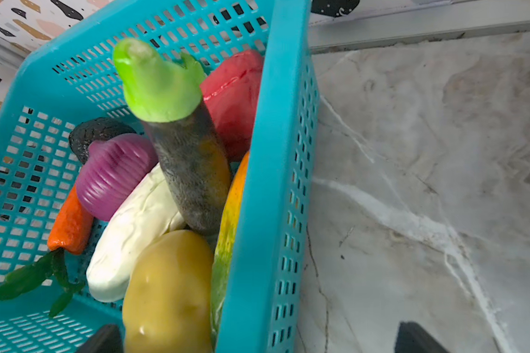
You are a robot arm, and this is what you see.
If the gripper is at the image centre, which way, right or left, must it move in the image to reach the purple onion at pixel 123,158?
Left
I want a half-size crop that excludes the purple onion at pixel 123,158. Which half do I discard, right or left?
Left
